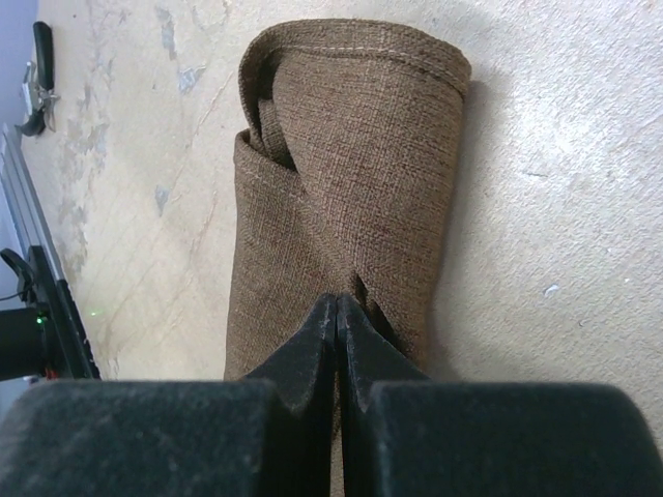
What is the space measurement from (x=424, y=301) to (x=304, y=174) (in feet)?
0.174

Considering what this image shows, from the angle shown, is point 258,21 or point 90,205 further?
point 90,205

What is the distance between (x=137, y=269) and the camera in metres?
0.297

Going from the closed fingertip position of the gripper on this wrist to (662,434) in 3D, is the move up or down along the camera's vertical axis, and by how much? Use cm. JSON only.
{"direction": "down", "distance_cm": 2.3}

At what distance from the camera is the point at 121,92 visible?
1.001 ft

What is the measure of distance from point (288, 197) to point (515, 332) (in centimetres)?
8.5

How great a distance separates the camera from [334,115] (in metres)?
0.135

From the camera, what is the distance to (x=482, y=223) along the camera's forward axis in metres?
0.124

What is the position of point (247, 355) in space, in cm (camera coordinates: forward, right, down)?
(17.9, -3.3, 4.3)

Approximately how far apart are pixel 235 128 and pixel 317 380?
0.519 ft

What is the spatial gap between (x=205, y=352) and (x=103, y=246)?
159mm

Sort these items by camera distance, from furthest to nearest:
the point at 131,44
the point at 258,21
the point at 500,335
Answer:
the point at 131,44, the point at 258,21, the point at 500,335

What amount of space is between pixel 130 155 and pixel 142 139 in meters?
0.023

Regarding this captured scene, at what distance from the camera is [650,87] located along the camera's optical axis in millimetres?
96

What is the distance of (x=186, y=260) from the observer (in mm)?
248

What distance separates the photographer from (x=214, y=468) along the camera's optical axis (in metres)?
0.030

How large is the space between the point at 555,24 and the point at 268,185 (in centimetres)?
9.9

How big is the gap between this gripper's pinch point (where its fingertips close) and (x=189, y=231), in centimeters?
12.6

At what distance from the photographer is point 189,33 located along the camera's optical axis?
23.8 cm

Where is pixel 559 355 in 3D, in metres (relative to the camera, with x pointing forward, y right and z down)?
(0.110, 0.057, 0.027)

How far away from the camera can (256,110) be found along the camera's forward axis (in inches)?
6.62

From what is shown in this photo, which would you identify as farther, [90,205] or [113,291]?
[90,205]

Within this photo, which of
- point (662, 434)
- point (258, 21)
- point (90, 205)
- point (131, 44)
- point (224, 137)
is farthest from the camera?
point (90, 205)

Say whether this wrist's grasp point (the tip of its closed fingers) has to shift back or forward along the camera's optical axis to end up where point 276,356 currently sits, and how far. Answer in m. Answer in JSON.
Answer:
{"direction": "back", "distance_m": 0.058}

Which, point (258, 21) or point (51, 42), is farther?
point (51, 42)

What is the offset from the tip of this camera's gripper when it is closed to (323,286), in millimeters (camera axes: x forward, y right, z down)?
(4, -5, -5)

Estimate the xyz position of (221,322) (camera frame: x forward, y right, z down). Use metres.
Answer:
(0.224, -0.055, 0.037)
